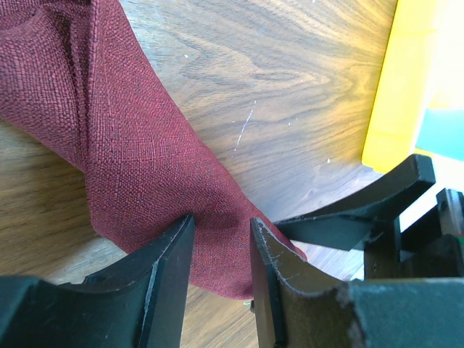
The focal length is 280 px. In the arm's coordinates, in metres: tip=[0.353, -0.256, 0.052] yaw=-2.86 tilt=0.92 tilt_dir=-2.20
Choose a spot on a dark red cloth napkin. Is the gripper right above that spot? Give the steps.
Dark red cloth napkin: at (81, 87)
Spot straight below the gripper: (207, 216)
Gap right in the image ≈ -0.050 m
Gap up in the image ≈ 0.069 m
Image right, in the arm's axes = (cos(yaw), sin(yaw)) = (cos(-2.86), sin(-2.86)) = (-0.961, -0.278)
Image up, in the arm's axes = (-sin(yaw), cos(yaw)) = (0.278, -0.961)
Move = gap right * image right + gap up * image up = -0.050 * (-0.961, -0.278) + 0.069 * (0.278, -0.961) = (0.067, -0.052) m
Goal = tip + move = (0.353, -0.256) + (0.067, -0.052) = (0.420, -0.308) m
Distance to move = sqrt(0.067^2 + (-0.052)^2) = 0.085 m
Lined up (within 0.02 m)? 0.085 >= 0.02, so no
